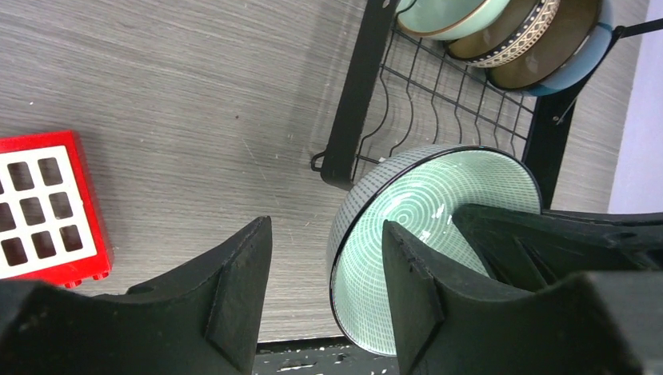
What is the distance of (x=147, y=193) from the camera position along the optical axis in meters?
0.265

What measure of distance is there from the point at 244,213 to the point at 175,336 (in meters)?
0.249

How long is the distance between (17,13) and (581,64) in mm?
445

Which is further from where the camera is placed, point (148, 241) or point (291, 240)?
point (291, 240)

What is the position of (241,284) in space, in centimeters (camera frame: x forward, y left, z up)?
(9.8, 2.6, -2.8)

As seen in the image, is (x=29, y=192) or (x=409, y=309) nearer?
(x=409, y=309)

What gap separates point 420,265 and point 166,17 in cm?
26.8

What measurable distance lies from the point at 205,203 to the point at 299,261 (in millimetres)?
105

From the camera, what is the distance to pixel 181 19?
0.263 meters

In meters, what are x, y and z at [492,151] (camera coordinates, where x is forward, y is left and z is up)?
(0.142, -0.066, 0.015)

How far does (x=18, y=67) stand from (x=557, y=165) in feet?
1.663

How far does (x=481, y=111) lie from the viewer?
41.1cm

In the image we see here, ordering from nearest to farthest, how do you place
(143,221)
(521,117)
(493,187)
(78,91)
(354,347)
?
(493,187), (78,91), (143,221), (354,347), (521,117)

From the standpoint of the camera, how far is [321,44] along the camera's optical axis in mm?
320

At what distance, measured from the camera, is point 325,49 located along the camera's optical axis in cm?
32.2

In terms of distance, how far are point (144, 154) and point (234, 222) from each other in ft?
0.292

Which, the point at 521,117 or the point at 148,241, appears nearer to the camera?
the point at 148,241

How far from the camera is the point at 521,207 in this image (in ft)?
0.555

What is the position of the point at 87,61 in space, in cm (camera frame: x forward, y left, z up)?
(23.8, 17.0, 8.8)

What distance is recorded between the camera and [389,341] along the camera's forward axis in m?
0.170

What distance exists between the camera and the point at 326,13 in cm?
31.9

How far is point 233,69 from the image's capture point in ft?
0.935

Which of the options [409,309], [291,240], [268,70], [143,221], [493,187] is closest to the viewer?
[409,309]
